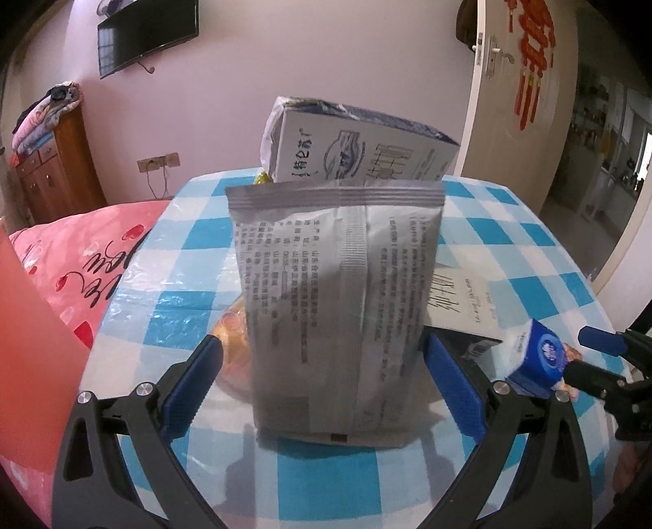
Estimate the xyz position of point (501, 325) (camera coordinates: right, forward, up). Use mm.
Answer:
(155, 173, -52)

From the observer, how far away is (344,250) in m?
0.10

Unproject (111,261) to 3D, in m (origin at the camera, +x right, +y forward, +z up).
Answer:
(-0.422, 0.366, 0.009)

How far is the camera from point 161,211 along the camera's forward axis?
0.49 metres

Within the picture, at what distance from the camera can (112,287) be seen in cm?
32.1

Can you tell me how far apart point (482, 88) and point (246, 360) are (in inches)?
44.95

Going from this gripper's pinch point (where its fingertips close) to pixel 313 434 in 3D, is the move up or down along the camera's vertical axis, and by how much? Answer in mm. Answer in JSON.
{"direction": "down", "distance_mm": 58}

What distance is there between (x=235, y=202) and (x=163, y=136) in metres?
1.58

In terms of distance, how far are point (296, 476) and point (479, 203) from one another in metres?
0.40

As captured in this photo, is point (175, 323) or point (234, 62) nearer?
point (175, 323)

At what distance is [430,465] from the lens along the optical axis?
0.10 meters

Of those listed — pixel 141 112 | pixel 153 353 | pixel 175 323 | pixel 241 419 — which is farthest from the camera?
pixel 141 112

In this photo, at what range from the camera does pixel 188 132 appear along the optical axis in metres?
1.15

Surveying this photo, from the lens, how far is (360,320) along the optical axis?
0.328ft

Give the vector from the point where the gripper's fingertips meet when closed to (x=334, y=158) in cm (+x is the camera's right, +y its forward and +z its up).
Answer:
(0.7, 0.7, 9.8)

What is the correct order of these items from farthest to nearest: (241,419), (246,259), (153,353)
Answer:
(153,353) > (241,419) > (246,259)

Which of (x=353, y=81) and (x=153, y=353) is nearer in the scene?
(x=153, y=353)

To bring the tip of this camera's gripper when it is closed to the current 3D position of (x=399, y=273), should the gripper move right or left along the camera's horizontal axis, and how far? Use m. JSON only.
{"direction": "right", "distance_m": 0.031}

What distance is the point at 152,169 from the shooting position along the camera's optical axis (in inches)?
50.22

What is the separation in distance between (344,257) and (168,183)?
172.0cm

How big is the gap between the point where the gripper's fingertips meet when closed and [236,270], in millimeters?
117

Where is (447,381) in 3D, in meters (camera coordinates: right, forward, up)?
(0.050, 0.084, -0.047)

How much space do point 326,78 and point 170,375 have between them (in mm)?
1343

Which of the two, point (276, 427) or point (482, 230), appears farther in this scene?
point (482, 230)

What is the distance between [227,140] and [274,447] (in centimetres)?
145.5

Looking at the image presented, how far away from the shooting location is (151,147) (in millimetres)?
1174

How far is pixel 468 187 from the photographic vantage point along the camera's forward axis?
14.29 inches
